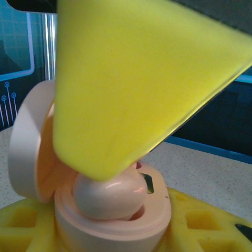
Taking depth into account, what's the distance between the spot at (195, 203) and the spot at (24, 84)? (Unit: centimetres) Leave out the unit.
70.8
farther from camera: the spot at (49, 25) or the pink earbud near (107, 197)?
spot at (49, 25)
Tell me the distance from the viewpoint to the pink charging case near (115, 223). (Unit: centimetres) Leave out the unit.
5.7
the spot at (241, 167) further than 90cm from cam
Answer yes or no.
No
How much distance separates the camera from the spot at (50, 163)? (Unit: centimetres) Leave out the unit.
6.0
